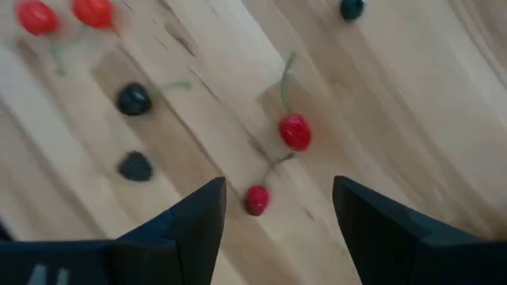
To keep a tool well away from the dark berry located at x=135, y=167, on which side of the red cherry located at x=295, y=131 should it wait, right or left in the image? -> Right.
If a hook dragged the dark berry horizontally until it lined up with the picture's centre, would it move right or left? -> Right.
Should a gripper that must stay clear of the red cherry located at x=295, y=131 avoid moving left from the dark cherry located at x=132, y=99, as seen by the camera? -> No.
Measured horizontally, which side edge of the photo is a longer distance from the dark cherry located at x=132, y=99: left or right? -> Right.
